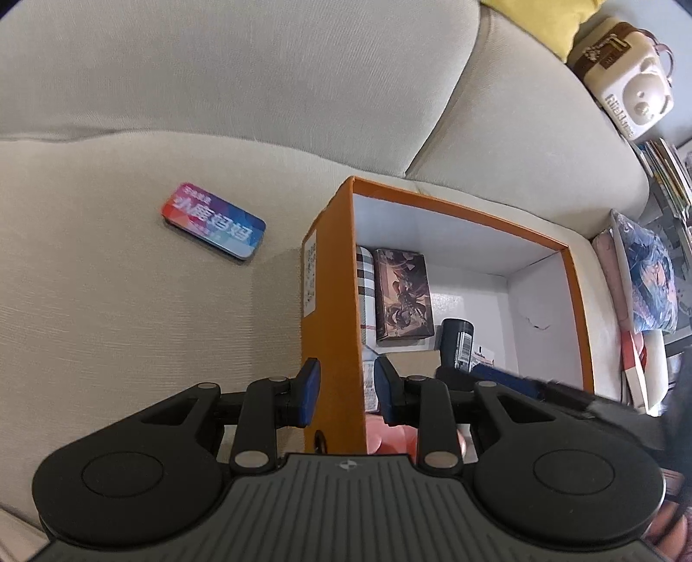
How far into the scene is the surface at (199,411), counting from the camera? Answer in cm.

About 7.7 centimetres.

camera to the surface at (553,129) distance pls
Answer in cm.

About 40.6 centimetres.

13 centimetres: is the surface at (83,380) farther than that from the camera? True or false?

True.

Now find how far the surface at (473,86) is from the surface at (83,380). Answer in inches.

About 20.6 inches.

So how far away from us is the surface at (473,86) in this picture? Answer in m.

About 0.344 metres.

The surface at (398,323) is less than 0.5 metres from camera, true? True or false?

True.

